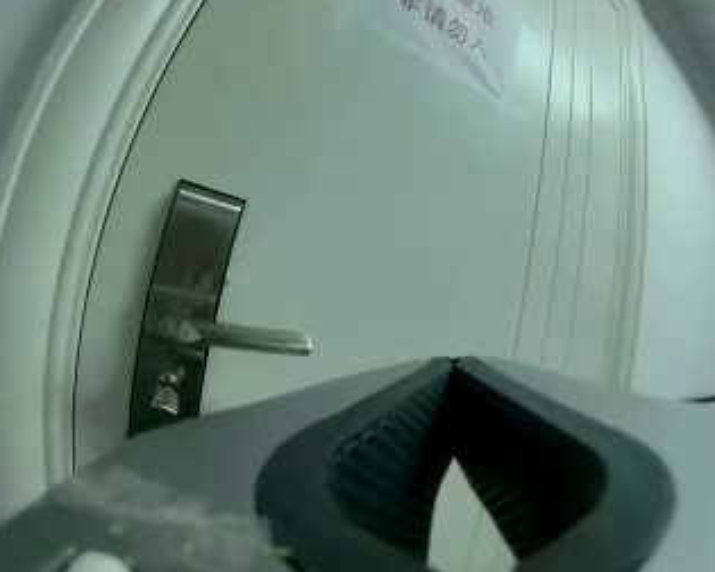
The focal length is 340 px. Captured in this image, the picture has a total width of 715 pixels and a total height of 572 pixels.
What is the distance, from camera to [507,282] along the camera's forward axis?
1.775 ft

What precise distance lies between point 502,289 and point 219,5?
0.575m

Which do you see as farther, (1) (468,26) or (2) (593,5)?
(2) (593,5)

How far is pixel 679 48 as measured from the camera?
0.780 m

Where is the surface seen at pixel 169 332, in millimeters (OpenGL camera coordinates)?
(-191, -54, -354)

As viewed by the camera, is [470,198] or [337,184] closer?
[337,184]

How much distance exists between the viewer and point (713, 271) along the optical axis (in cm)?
96.1

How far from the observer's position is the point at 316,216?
16.08 inches

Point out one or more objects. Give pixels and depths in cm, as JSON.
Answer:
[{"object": "lock plate", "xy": [187, 307], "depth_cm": 36.0}]

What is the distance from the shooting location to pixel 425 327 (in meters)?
0.491

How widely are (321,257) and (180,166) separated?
0.186m

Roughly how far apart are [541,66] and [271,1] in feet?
1.729

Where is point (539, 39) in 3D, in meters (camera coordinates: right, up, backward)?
(0.361, 0.491, -0.505)

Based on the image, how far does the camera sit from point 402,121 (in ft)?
1.406

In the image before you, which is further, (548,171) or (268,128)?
(548,171)

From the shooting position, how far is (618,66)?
2.043ft

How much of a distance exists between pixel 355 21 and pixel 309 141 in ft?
0.619

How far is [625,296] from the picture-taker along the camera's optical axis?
68.5 centimetres
